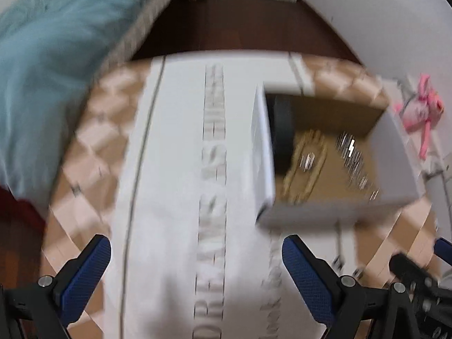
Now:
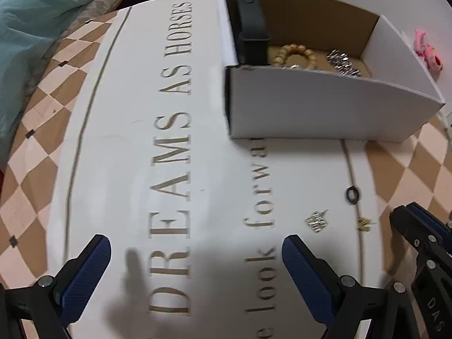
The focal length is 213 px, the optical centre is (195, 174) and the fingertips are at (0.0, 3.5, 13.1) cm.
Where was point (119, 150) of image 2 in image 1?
[169, 223]
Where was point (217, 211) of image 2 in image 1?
[243, 276]
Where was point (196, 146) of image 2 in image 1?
[231, 228]
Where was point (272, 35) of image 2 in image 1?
[297, 127]
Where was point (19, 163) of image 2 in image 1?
[66, 215]
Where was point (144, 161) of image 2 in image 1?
[190, 234]
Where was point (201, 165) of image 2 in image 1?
[234, 242]
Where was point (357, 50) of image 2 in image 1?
[363, 130]
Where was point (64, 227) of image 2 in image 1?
[121, 282]
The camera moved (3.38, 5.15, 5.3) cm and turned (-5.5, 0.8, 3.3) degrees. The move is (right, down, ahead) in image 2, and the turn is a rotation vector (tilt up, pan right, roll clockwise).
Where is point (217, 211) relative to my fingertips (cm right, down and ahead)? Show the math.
Same point in image 1: (243, 276)
Lens distortion: too large to triangulate
Depth by eye ~ 13.7 cm
Right of the camera = (x - centre x) * depth / focal length = (217 - 195) * 13.7 / 213 = 1.4 cm
Down from the camera = (y - centre y) * depth / focal length = (211 - 174) * 13.7 / 213 = 2.4 cm
From the fingertips = (right, down, depth) - fingertips = (1.4, 2.4, 13.7) - (0.0, 3.5, 13.1) = (1.4, -1.1, 0.6) cm
Between the fingers? maybe
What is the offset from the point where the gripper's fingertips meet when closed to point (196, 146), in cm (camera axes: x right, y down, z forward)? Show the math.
Same point in image 1: (231, 228)
Lens distortion: small
Without the rotation = (231, 228) rotated by (5.5, -0.8, -3.3) degrees = (230, 205)
Disparity in y = 205 - 146 = 59 px
Pixels from centre = 205 - 174 = 31 px
Depth = (focal length * move down - pixels from centre * move ahead) / disparity = (213 * 5.15 - 31 * 5.3) / 59 = (1096.95 - 164.3) / 59 = 932.65 / 59 = 15.8 cm
Right of the camera = (x - centre x) * depth / focal length = (196 - 195) * 15.8 / 213 = 0.1 cm
Down from the camera = (y - centre y) * depth / focal length = (146 - 174) * 15.8 / 213 = -2.1 cm
From the fingertips = (right, down, depth) - fingertips = (0.1, -2.1, 15.8) - (0.0, 3.5, 13.1) = (0.1, -5.6, 2.7) cm
Between the fingers? no
